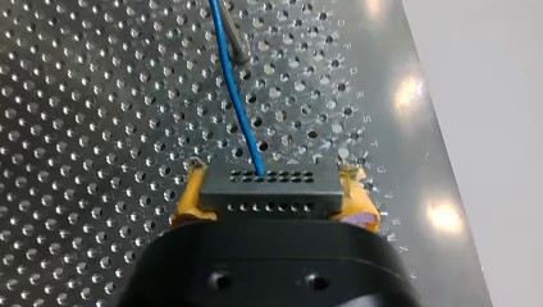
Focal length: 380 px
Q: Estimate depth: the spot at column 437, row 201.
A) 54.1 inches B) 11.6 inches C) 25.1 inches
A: B)
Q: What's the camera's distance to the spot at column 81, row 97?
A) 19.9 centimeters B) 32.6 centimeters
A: B)
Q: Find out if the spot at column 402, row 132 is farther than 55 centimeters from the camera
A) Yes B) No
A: B)
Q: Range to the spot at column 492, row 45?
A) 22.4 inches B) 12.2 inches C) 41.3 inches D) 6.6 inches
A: B)
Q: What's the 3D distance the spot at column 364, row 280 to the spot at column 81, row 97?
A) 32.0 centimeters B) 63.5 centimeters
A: A)
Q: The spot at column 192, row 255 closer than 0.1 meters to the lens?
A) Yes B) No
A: A)
